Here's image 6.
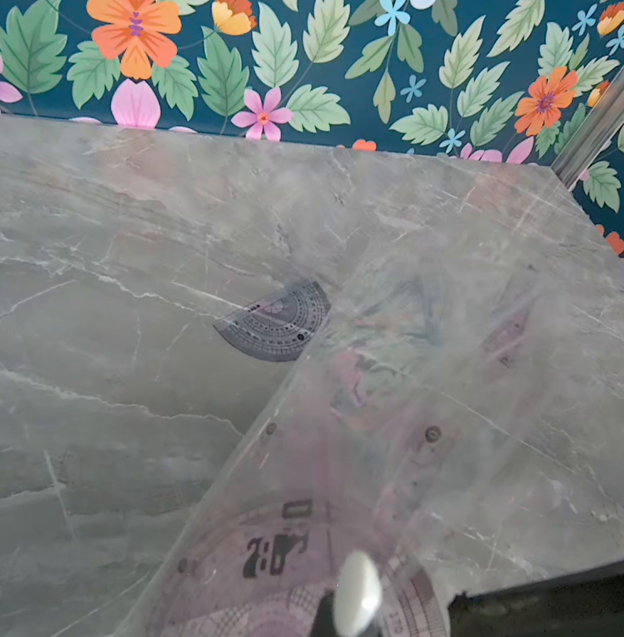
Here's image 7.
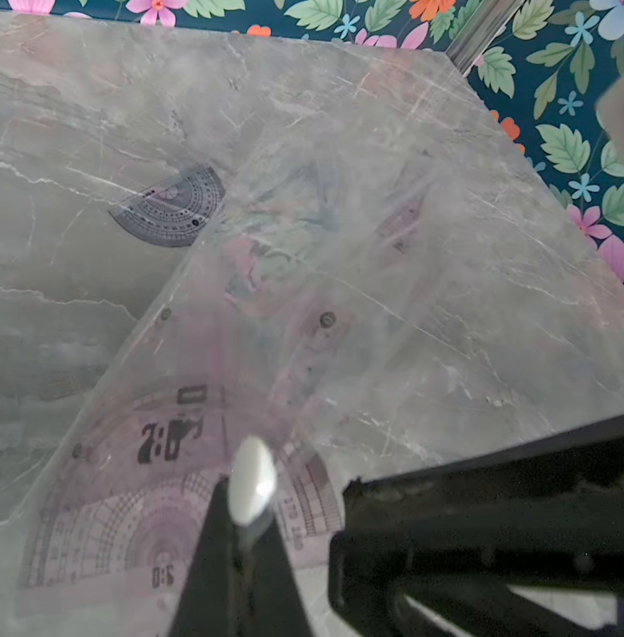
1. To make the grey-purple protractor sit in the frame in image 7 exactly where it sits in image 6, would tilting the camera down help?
no
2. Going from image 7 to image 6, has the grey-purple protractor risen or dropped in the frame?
dropped
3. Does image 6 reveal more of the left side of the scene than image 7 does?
yes
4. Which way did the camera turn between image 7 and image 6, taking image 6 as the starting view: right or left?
right
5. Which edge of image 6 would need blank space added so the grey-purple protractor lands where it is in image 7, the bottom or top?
bottom
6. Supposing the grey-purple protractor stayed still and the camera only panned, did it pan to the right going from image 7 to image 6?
no
